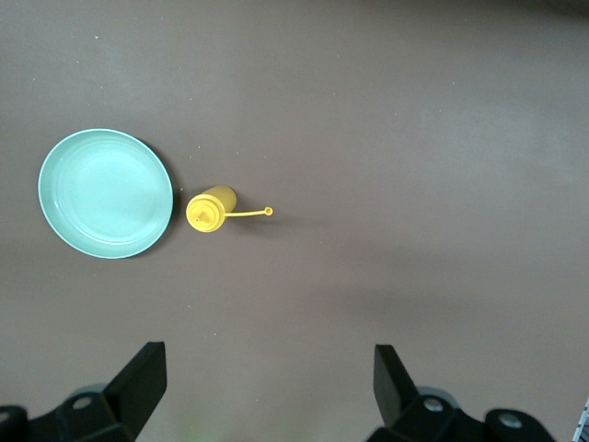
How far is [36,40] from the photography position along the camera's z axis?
51.0 cm

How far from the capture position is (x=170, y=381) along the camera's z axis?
63.1 centimetres

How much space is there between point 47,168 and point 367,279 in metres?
0.532

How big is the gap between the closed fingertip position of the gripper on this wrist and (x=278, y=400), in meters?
0.556

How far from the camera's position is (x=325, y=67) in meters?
0.540

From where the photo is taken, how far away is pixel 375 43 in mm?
538

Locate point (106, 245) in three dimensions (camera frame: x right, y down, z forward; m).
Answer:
(-0.302, 0.037, 0.563)

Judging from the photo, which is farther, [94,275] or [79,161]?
[94,275]

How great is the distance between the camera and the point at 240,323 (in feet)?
2.021

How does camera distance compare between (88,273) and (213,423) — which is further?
(213,423)

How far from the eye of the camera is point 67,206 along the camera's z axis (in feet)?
1.805

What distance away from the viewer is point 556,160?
1.940 ft

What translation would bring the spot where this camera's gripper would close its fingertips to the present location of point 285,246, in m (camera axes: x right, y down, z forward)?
(-0.007, -0.020, 0.429)

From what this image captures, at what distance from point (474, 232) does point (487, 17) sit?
338 mm

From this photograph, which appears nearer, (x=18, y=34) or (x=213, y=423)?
(x=18, y=34)

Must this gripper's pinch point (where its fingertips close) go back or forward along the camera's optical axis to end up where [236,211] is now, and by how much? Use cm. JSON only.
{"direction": "forward", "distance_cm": 41.1}

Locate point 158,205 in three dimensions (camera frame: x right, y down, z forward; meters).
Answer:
(-0.217, -0.026, 0.559)

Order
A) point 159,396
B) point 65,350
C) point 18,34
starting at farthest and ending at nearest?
point 65,350 → point 18,34 → point 159,396

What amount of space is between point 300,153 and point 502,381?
1.880 feet

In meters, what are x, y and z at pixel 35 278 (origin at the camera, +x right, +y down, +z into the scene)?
(-0.429, 0.092, 0.580)

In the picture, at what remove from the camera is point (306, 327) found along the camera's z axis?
625 mm

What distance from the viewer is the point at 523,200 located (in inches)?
23.69

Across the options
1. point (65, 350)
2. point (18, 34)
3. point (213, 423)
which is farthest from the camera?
point (213, 423)

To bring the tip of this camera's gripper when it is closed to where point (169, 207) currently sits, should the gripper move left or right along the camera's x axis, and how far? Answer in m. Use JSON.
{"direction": "left", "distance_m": 0.186}

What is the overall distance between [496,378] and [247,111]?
0.662 meters

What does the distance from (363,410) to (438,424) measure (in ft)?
2.129

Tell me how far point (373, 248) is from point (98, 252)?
44.4 cm
